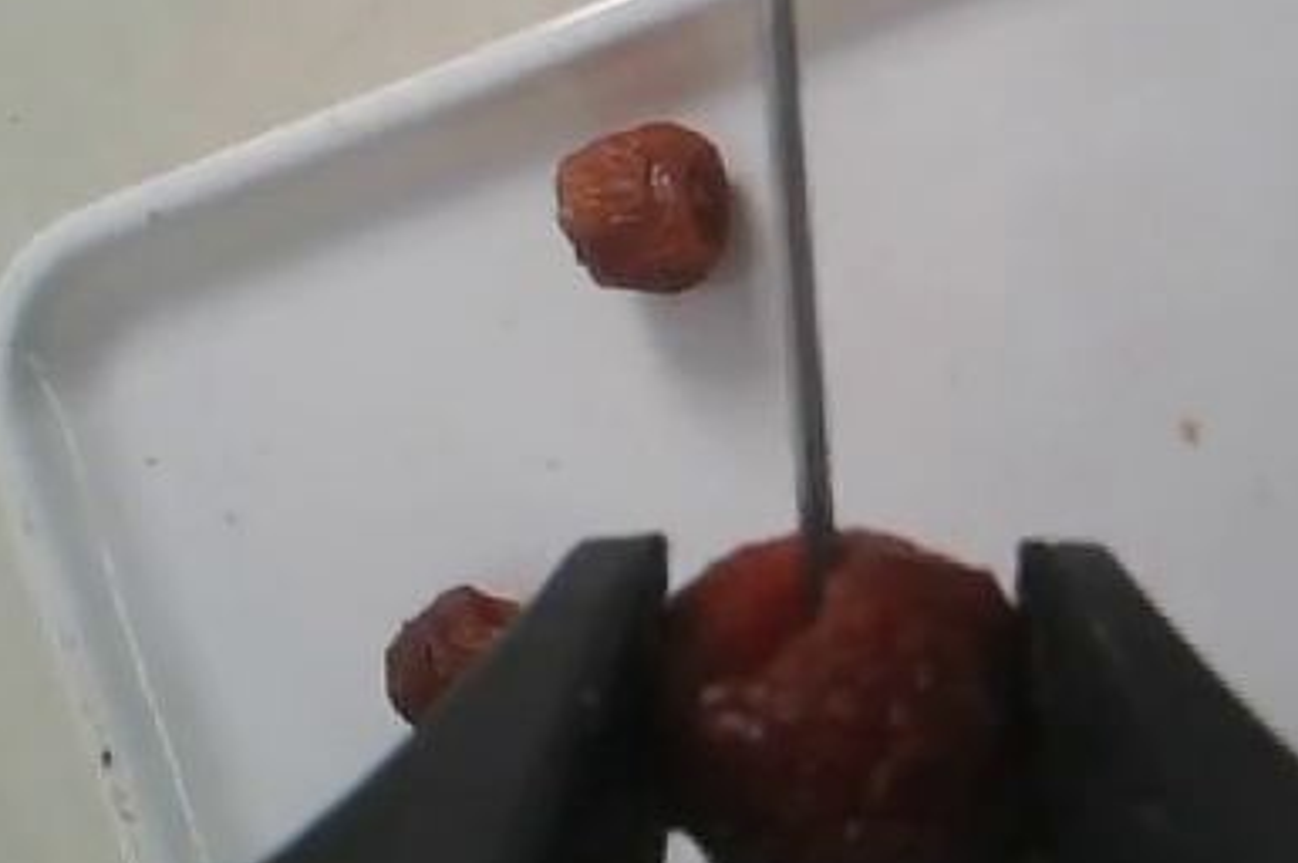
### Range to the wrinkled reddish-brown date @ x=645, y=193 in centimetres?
23.8 centimetres.

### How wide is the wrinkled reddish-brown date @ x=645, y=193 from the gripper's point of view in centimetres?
2.5 centimetres.

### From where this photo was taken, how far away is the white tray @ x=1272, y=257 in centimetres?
24.2 centimetres.

